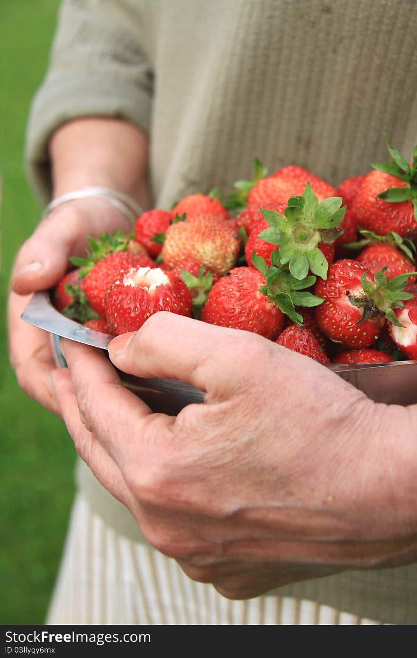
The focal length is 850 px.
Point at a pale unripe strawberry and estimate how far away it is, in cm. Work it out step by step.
Pixel: (202, 244)
Edge pixels: (164, 242), (239, 246)
Apparent span = sqrt((239 - 164)^2 + (246 - 242)^2) = 75 px
True span: about 3.4 cm
Distance = focal length * true span / apparent span = 850 * 3.4 / 75 = 38.5 cm
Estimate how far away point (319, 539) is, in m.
0.306
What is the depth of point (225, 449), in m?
0.301
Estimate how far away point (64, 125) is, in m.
0.528
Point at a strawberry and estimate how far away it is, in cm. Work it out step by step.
Pixel: (258, 298)
Edge pixels: (203, 308), (314, 281)
Apparent span = sqrt((314 - 203)^2 + (308 - 281)^2) = 114 px
True span: about 4.7 cm
Distance = focal length * true span / apparent span = 850 * 4.7 / 114 = 35.0 cm
